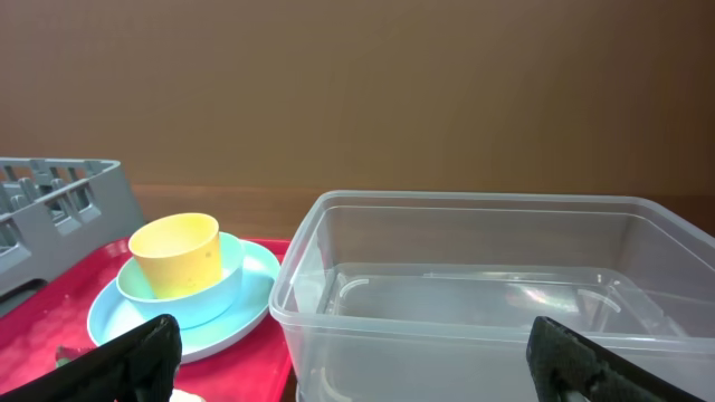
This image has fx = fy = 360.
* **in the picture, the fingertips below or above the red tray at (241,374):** above
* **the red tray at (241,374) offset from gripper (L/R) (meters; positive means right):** -0.094
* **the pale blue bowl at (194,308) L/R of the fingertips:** left
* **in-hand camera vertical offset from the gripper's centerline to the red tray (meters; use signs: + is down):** 0.185
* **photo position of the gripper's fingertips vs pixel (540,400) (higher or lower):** higher
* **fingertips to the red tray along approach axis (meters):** 0.140
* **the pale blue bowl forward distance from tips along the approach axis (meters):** 0.175
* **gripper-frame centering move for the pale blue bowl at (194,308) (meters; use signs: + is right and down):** -0.141, 0.147
